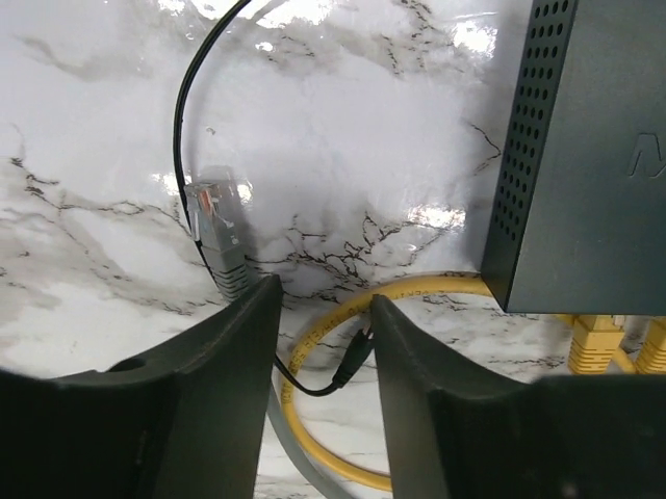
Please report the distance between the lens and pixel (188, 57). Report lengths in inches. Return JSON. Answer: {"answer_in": 4.7}
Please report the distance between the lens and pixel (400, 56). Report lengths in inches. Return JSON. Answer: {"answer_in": 4.7}
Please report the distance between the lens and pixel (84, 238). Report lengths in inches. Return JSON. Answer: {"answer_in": 5.7}
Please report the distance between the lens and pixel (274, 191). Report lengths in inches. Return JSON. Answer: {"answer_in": 5.4}
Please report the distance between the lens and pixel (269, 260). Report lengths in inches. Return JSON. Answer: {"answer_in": 5.8}
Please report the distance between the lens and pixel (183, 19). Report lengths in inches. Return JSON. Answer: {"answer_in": 4.5}
